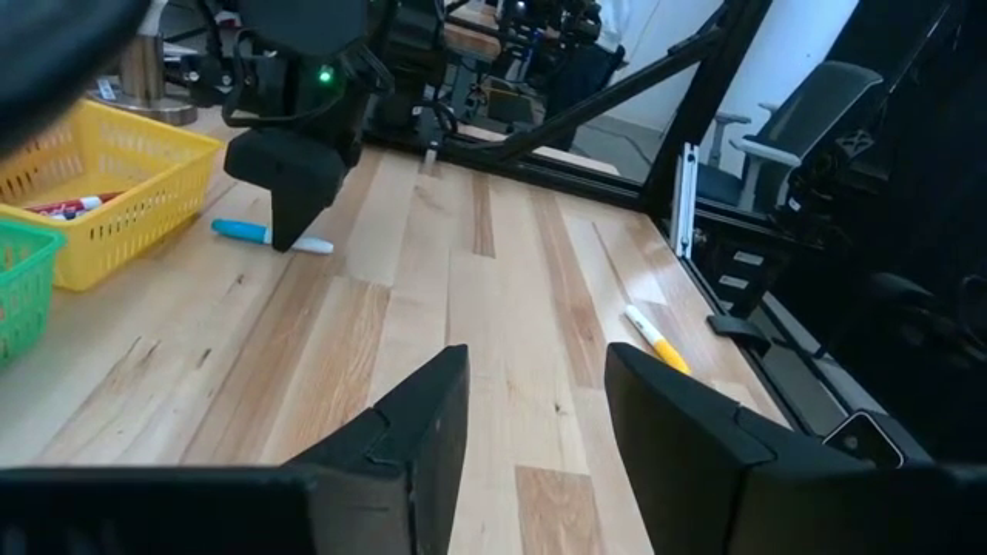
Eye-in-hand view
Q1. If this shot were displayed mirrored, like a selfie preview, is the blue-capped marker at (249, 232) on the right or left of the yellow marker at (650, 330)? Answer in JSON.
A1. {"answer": "right"}

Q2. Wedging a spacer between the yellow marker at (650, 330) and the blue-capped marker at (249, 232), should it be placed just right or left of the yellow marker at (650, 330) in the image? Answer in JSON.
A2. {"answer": "left"}

